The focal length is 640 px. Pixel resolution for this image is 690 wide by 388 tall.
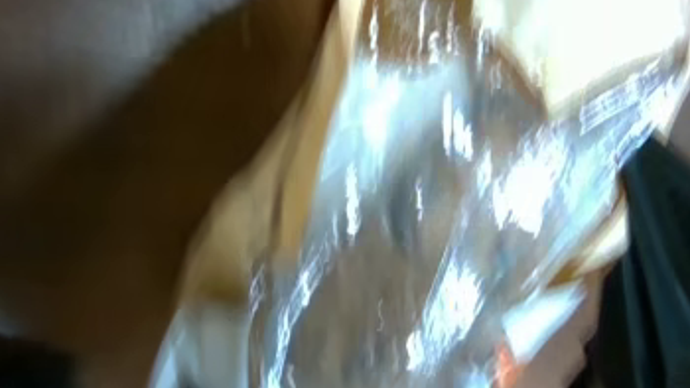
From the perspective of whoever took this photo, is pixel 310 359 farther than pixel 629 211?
No

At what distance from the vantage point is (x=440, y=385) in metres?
0.141

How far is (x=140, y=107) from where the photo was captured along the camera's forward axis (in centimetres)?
9.2

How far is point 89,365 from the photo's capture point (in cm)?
10.8

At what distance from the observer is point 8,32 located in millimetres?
74

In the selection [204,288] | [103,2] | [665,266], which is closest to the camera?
[103,2]

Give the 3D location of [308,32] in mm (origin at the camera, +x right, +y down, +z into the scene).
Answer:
(-6, -28, 109)

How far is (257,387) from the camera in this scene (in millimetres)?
102

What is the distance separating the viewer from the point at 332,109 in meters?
0.109

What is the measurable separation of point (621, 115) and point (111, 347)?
124 millimetres

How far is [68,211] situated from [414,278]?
0.066 meters

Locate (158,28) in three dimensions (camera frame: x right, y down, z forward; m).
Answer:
(-0.026, -0.023, 0.088)

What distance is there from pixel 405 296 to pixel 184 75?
0.061 m

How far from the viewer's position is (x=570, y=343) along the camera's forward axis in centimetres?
38.0

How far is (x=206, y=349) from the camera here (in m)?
0.099

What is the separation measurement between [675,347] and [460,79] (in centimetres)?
12.0

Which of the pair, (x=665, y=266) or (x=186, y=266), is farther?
(x=665, y=266)

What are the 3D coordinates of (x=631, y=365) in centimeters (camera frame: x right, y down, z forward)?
(9.0, 5.4, 20.0)

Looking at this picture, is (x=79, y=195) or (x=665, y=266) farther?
(x=665, y=266)

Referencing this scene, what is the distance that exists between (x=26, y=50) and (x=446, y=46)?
0.235ft

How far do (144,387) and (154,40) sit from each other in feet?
0.217

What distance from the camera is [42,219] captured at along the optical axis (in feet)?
0.292

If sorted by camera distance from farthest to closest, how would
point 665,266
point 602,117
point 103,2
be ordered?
point 665,266 > point 602,117 > point 103,2
